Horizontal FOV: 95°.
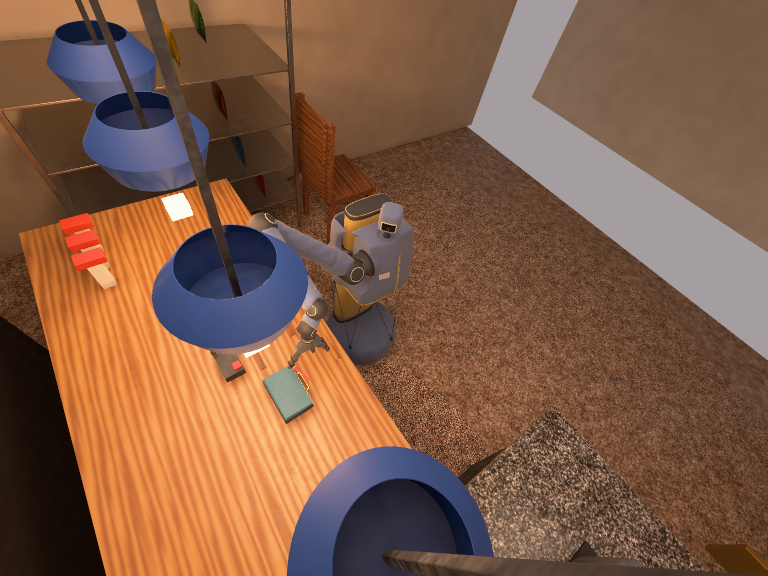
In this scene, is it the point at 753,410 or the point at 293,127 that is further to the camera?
the point at 753,410

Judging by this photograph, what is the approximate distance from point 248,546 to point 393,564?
3.533 ft

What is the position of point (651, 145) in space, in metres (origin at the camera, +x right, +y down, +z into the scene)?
(3.797, -2.023, 5.023)

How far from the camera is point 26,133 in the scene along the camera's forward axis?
2.36m

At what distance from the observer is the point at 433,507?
26.14 inches

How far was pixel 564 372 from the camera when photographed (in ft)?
9.88

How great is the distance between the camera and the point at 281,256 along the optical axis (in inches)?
29.75

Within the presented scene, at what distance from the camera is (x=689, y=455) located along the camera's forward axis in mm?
2749

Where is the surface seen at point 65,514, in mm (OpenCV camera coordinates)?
(-1542, 1097, 1714)

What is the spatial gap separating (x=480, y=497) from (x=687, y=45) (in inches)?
229.73

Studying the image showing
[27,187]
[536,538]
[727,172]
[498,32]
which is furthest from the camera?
[727,172]

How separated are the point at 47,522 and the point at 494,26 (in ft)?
18.23

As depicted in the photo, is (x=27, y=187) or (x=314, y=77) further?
(x=314, y=77)

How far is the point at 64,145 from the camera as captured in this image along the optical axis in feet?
6.97

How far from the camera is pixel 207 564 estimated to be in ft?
4.12

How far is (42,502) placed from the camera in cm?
159.8

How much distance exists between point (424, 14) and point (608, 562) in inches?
168.26

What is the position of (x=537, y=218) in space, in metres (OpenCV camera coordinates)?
(1.814, -0.821, 4.181)

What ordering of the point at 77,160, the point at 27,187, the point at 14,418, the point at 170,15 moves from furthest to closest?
the point at 27,187 → the point at 170,15 → the point at 77,160 → the point at 14,418

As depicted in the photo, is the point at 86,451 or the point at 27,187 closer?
the point at 86,451

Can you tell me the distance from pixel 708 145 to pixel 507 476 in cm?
544.4

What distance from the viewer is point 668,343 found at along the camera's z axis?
11.071 feet

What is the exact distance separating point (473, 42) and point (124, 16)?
3455mm
